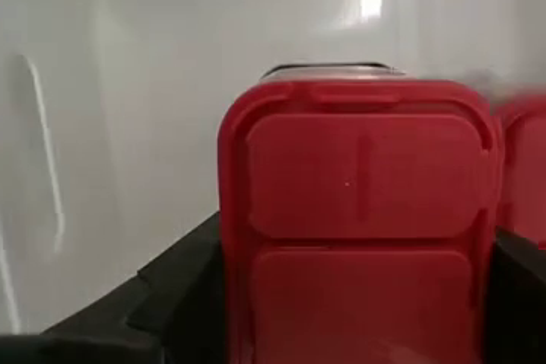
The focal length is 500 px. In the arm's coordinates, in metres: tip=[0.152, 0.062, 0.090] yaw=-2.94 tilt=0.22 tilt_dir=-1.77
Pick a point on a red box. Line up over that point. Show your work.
Red box: pixel (359, 259)
Going straight down, the gripper lands at: (348, 234)
Offset right in the image ≈ -0.004 m
Offset up in the image ≈ 0.006 m, ignoring height (the point only appears below the landing spot because of the viewpoint)
Image right, in the arm's axes = (cos(yaw), sin(yaw)) = (cos(-2.94), sin(-2.94)) = (-0.980, -0.200)
Image up, in the arm's axes = (-sin(yaw), cos(yaw)) = (0.200, -0.980)
Move = offset right × image right + offset up × image up = -0.004 × (-0.980, -0.200) + 0.006 × (0.200, -0.980) = (0.005, -0.005) m
Goal = tip + move = (0.152, 0.062) + (0.005, -0.005) = (0.157, 0.057) m
Length of the move = √(0.005² + (-0.005)²) = 0.007 m
Already lined up (within 0.02 m)? 0.007 < 0.02, so yes
